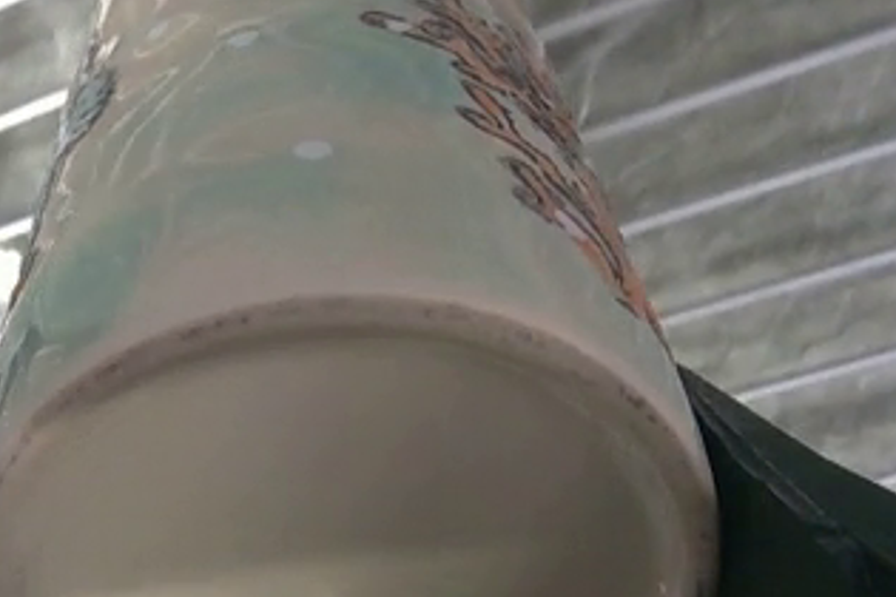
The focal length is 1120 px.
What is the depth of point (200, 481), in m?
0.097
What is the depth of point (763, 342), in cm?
29.6
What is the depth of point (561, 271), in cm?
10.3
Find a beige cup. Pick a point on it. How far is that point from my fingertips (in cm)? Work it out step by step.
Where the fingertips would meet: pixel (331, 389), depth: about 14.9 cm
Beige cup: pixel (339, 533), depth: about 10.1 cm
Ahead = object depth - fingertip depth = 10.1 - 14.9 = -4.8 cm
Right of the fingertips: about 0.2 cm
Down from the fingertips: about 0.7 cm
Distance = sqrt(ahead^2 + right^2 + down^2) = sqrt((-4.8)^2 + 0.2^2 + 0.7^2) = 4.9 cm
